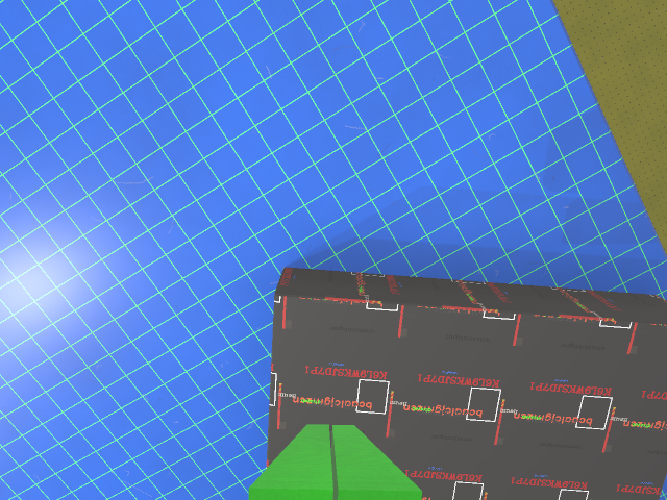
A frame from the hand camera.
Input: Work out how far the box at (477, 381) is from the camera's viewpoint. Give it in centimeters.
Output: 23.6
Input: Along the viewing direction, how far away is the point at (75, 265) in centimeters?
Output: 26.7
Input: Which of the point at (41, 8) and the point at (594, 8) is at the greater distance from the camera?
Output: point at (594, 8)
Input: How far does the camera sit from the point at (425, 43) in centimeters?
Output: 23.6
Input: How far back from the lens is the point at (590, 417) in centimeters?
Output: 24.0
Input: Are the camera and the point at (448, 428) separated by more than 15cm?
Output: Yes
Input: What depth would a depth sensor at the camera report for the point at (142, 18) in centimeters?
Output: 23.4
